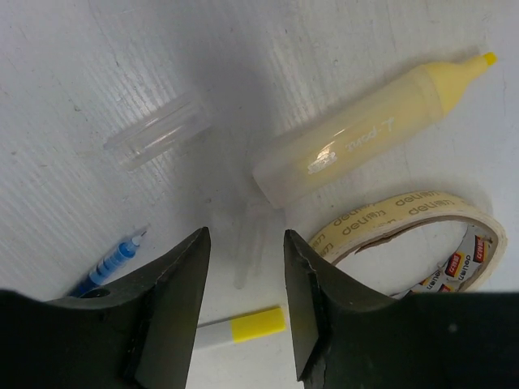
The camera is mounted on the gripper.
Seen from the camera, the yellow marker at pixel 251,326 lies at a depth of 18cm.
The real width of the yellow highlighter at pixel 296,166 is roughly 2cm.
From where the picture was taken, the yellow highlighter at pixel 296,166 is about 13cm away.
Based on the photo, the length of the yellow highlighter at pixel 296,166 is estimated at 10cm.
